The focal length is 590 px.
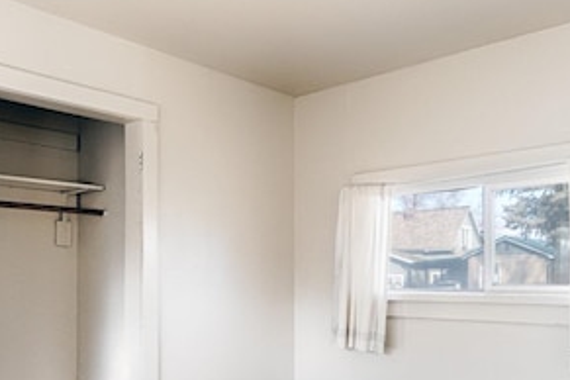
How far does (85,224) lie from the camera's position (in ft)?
11.4

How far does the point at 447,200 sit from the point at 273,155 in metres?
1.11

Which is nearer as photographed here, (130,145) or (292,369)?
(130,145)

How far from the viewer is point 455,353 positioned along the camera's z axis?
3.06 meters

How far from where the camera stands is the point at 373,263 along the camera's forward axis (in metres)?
3.33

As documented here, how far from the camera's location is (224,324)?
3307 millimetres

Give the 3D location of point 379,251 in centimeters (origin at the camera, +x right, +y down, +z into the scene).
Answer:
(52, 36, 333)

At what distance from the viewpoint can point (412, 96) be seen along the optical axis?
342 cm

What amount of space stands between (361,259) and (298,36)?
126 centimetres

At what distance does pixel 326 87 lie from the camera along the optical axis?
377 cm

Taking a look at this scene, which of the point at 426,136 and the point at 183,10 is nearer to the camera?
the point at 183,10

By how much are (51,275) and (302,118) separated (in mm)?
1853

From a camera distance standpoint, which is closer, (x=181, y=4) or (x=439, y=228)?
(x=181, y=4)

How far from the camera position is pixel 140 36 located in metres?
2.95

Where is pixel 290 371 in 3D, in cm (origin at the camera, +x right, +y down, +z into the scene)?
(3, 118, 370)

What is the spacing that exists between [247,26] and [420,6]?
77 cm

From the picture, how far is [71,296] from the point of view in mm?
3414

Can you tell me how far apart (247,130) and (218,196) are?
0.49m

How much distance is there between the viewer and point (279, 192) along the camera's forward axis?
12.4 feet

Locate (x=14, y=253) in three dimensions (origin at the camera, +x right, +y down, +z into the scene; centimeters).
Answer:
(-152, 36, 316)

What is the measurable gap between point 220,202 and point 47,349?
1.33 m
